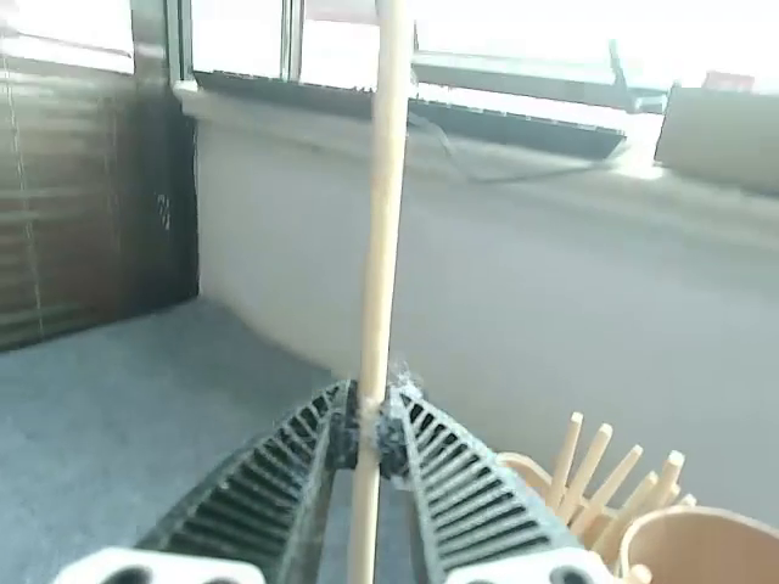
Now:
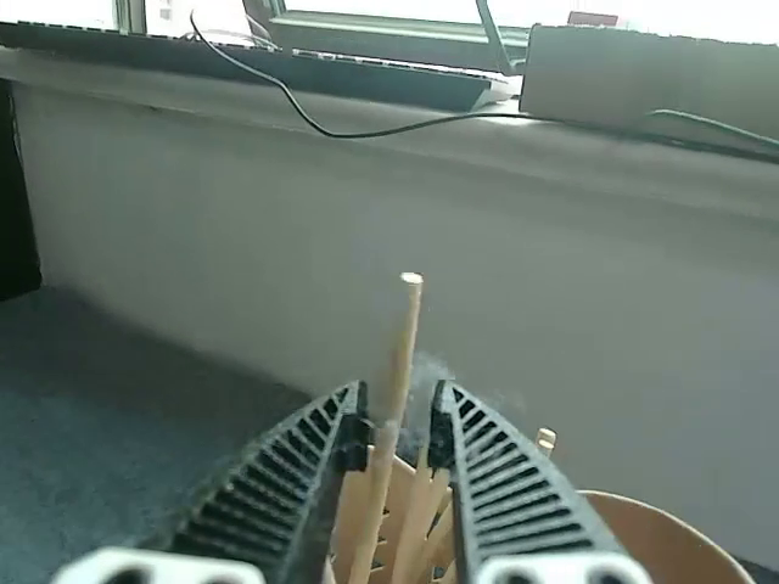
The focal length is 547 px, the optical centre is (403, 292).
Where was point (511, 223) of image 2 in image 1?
[639, 264]
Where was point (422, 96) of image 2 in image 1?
[564, 147]
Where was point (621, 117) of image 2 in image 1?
[757, 175]
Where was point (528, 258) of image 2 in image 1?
[654, 298]
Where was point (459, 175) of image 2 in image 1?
[591, 218]
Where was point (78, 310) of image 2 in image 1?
[229, 315]
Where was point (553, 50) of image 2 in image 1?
[693, 113]
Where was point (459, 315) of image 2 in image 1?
[580, 347]
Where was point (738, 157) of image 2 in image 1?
out of view
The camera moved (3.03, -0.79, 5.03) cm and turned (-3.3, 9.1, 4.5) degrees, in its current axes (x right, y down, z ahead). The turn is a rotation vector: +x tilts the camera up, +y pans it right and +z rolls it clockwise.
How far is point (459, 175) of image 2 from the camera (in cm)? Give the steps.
Same point in image 1: (591, 218)
Lens distortion: small
With the camera's turn undone = (591, 218) rotated by (3.3, -9.1, -4.5) degrees = (492, 178)
Disparity in x = 492 − 459 = 33 px
Pixels from centre = 492 − 403 = 89 px
Depth = (focal length × move right − pixels from centre × move ahead) ÷ disparity = (547 × 3.03 − 89 × 5.03) ÷ 33 = (1657.41 − 447.67) ÷ 33 = 1209.74 ÷ 33 = 36.7 cm
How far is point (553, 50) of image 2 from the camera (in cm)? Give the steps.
Same point in image 1: (693, 113)
Lens distortion: small
With the camera's turn undone = (693, 113) rotated by (3.3, -9.1, -4.5) degrees = (579, 72)
Disparity in x = 579 − 553 = 26 px
Pixels from centre = 579 − 403 = 176 px
Depth = (focal length × move right − pixels from centre × move ahead) ÷ disparity = (547 × 3.03 − 176 × 5.03) ÷ 26 = (1657.41 − 885.28) ÷ 26 = 772.13 ÷ 26 = 29.7 cm
